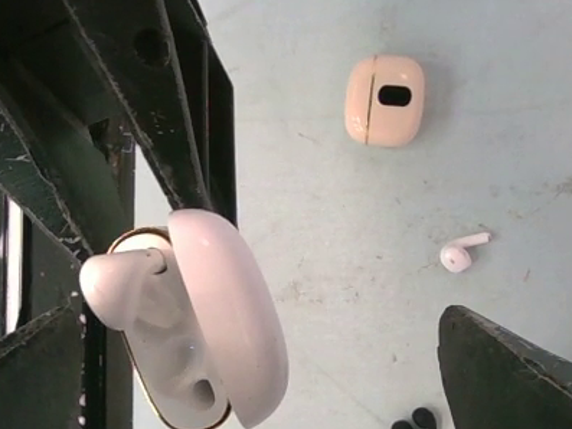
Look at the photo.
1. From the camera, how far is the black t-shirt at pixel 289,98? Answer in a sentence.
There isn't a black t-shirt in this view.
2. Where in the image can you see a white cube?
I can't see the white cube here.
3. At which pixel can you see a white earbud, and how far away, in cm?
458,256, 36.0 centimeters
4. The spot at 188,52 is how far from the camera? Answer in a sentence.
Looking through the camera, the spot at 188,52 is about 16.8 centimeters away.
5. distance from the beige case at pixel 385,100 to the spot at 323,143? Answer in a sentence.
Measured point to point, the beige case at pixel 385,100 and the spot at 323,143 are 4.7 centimeters apart.
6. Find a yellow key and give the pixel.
I don't see a yellow key.
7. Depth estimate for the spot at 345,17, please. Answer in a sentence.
The camera sees the spot at 345,17 at a depth of 39.8 centimeters.
